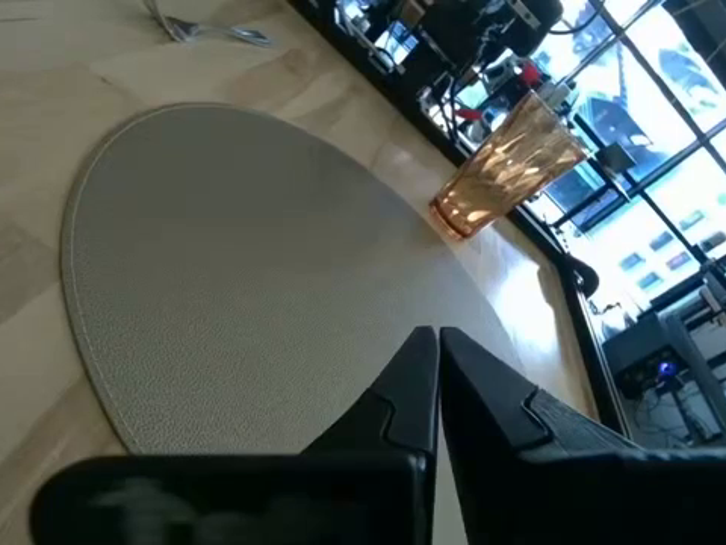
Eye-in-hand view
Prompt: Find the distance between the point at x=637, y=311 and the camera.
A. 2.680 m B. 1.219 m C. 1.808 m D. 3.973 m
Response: D

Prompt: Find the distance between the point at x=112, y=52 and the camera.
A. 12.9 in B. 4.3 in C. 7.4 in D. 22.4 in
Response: A

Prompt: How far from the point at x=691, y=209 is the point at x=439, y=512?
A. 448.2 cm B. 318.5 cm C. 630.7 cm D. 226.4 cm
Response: A

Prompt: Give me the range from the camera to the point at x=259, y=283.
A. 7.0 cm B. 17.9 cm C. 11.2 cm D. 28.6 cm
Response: D

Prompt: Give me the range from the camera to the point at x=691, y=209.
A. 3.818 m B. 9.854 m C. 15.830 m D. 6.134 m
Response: A

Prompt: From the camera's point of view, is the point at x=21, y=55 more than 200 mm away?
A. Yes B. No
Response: A

